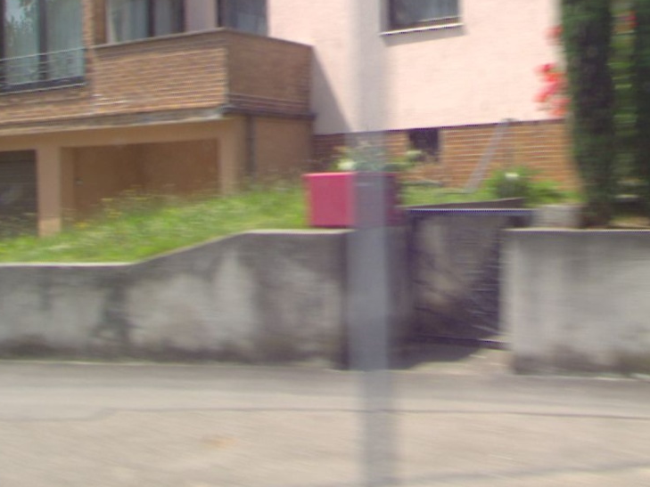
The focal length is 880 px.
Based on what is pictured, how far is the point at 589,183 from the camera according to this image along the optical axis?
584cm

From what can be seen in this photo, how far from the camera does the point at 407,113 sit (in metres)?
11.9

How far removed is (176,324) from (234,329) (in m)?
0.44

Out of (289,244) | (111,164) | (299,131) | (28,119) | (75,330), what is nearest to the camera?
(289,244)

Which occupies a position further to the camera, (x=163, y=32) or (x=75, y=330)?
(x=163, y=32)

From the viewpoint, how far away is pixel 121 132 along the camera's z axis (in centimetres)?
1291

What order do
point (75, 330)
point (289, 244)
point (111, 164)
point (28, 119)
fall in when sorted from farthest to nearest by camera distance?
point (111, 164), point (28, 119), point (75, 330), point (289, 244)

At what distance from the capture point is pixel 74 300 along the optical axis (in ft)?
21.9

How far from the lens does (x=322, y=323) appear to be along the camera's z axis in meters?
6.11

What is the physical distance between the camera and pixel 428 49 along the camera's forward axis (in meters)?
11.7

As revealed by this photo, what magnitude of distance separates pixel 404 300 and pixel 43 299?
8.80ft

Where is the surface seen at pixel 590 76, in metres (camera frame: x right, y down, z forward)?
(1.79, -1.08, 5.69)

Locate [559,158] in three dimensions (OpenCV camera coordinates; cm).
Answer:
(294, -103, 1069)

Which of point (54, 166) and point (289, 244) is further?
point (54, 166)

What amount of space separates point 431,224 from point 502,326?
39.1 inches

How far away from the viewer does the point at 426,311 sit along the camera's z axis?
23.2ft

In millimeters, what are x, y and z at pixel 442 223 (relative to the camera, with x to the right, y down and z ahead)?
(996, -162, 7291)

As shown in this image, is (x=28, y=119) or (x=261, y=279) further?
(x=28, y=119)

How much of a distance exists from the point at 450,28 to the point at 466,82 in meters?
0.74

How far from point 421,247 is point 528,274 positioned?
1.42 m

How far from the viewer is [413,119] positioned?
11879 millimetres

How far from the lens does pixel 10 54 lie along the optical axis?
14.2 meters

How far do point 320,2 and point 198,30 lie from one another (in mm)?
2478
